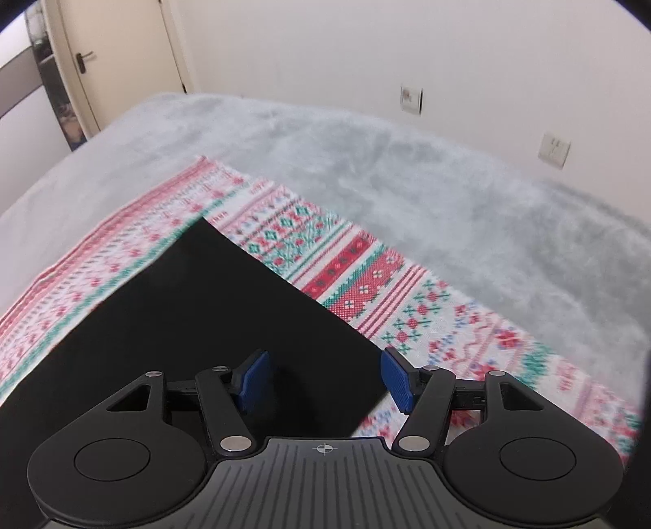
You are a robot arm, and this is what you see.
> Can you tell me which is farther away, the spot at (267, 172) or the spot at (311, 307)?
the spot at (267, 172)
> Of the spot at (231, 48) and the spot at (379, 326), which one is farther from the camera?
the spot at (231, 48)
> Estimate how far from the lens the spot at (273, 298) is. Give it in m. Roughly is fine.
about 0.20 meters
> Depth estimate for the spot at (254, 92), please. Give it in m. Roughly is fine.
about 1.50 meters
